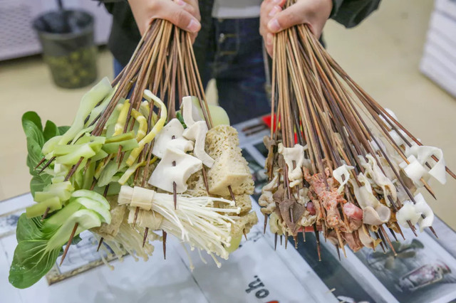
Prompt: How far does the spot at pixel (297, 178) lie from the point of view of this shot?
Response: Roughly 118.8 cm from the viewpoint.

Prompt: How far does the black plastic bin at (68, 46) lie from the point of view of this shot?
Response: Roughly 254.2 cm from the viewpoint.

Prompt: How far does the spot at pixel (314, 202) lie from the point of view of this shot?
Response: Roughly 117.5 cm from the viewpoint.

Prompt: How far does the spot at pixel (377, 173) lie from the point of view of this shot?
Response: Roughly 116.7 cm from the viewpoint.

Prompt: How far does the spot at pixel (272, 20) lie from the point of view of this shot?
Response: Roughly 134.1 cm from the viewpoint.

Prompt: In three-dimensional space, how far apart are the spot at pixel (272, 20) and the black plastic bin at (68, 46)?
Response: Somewhere around 135.1 cm.

